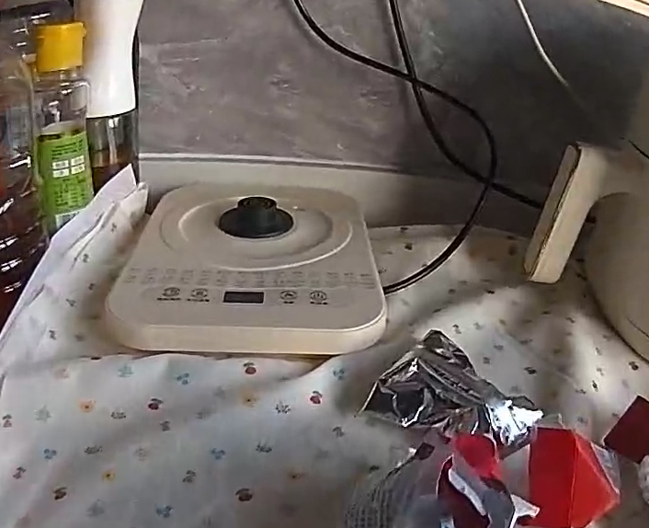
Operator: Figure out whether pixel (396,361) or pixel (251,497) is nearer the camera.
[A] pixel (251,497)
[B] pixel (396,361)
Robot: [A] pixel (251,497)
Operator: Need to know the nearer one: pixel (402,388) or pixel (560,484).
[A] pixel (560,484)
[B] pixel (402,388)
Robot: [A] pixel (560,484)
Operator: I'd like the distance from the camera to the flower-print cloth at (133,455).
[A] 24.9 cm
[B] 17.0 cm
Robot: [A] 24.9 cm
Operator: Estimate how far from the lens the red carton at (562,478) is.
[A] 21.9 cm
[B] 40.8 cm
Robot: [A] 21.9 cm
